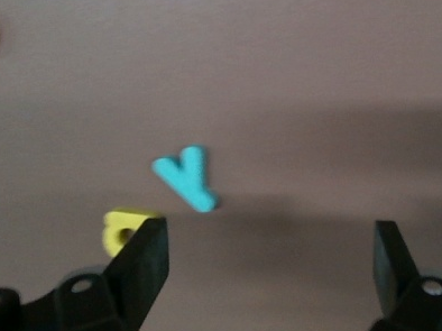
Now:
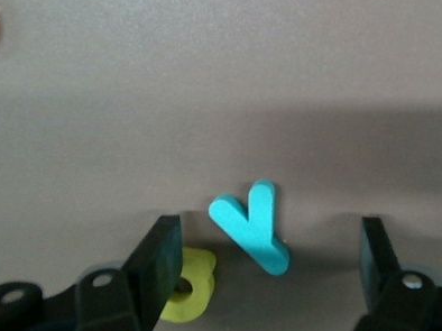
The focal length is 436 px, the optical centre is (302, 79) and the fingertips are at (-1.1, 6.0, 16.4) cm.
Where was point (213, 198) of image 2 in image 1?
[155, 158]
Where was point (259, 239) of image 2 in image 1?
[190, 186]
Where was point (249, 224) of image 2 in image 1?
[182, 175]
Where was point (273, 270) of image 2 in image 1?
[200, 209]
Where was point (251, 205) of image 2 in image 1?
[184, 161]
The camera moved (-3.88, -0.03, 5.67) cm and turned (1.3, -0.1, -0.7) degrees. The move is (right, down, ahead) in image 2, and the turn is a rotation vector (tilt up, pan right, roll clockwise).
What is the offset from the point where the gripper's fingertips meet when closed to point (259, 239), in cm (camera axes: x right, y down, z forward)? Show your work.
In image 1: (190, 186)
Lens distortion: small
Without the rotation = (190, 186) rotated by (-1.3, 0.1, 0.7) degrees = (189, 195)
Parallax in x = 189 - 259 = -70 px
Pixels from centre = 189 - 302 = -113 px
Depth = (focal length · move right - pixels from centre · move ahead) / parallax = (436 · (-3.88) - (-113) · 5.67) / (-70) = (-1691.68 - (-640.71)) / (-70) = -1050.97 / (-70) = 15.0 cm
Right of the camera = (x - centre x) · depth / focal length = (259 - 302) · 15.0 / 436 = -1.5 cm
Down from the camera = (y - centre y) · depth / focal length = (239 - 79) · 15.0 / 436 = 5.5 cm
From the fingertips = (right, down, depth) - fingertips = (-1.5, 5.5, 15.0) - (-1.1, 6.0, 16.4) = (-0.4, -0.5, -1.4) cm
Between the fingers? yes
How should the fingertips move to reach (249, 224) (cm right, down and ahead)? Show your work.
In image 1: (182, 175)
Lens distortion: small
Without the rotation = (182, 175) rotated by (-1.3, 0.1, 0.7) degrees = (181, 184)
Parallax in x = 181 - 249 = -68 px
Pixels from centre = 181 - 302 = -121 px
Depth = (focal length · move right - pixels from centre · move ahead) / parallax = (436 · (-3.88) - (-121) · 5.67) / (-68) = (-1691.68 - (-686.07)) / (-68) = -1005.61 / (-68) = 14.8 cm
Right of the camera = (x - centre x) · depth / focal length = (249 - 302) · 14.8 / 436 = -1.8 cm
Down from the camera = (y - centre y) · depth / focal length = (224 - 79) · 14.8 / 436 = 4.9 cm
From the fingertips = (right, down, depth) - fingertips = (-1.8, 4.9, 14.8) - (-1.1, 6.0, 16.4) = (-0.7, -1.1, -1.6) cm
Between the fingers? maybe
